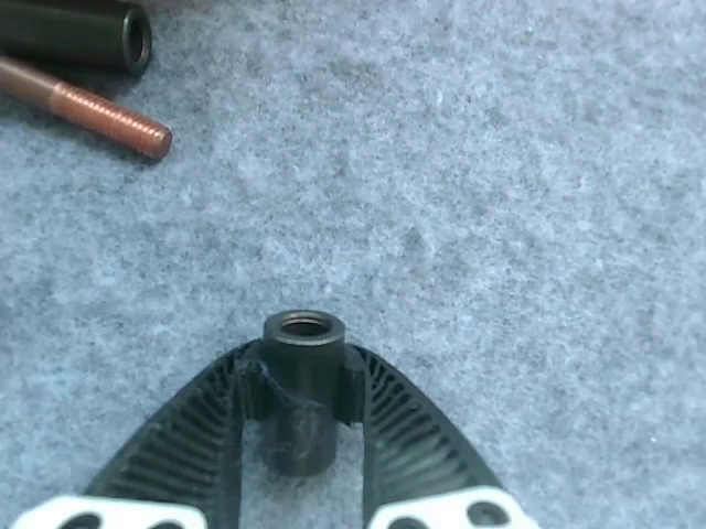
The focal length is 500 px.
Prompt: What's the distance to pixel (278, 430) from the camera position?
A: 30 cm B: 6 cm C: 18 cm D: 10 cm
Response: D

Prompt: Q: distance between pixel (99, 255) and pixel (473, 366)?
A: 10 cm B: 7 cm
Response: A

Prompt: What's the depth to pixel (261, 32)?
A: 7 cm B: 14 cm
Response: B

